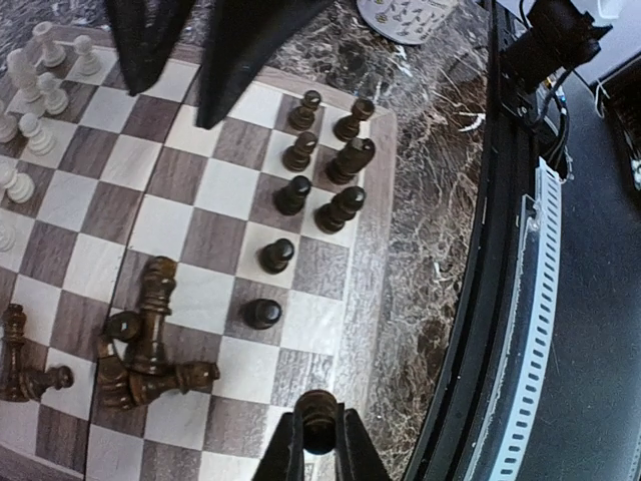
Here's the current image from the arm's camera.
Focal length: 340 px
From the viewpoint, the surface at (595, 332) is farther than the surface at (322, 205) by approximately 9.3 cm.
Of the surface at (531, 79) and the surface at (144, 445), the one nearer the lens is the surface at (144, 445).
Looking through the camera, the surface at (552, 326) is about 26.7 cm away.
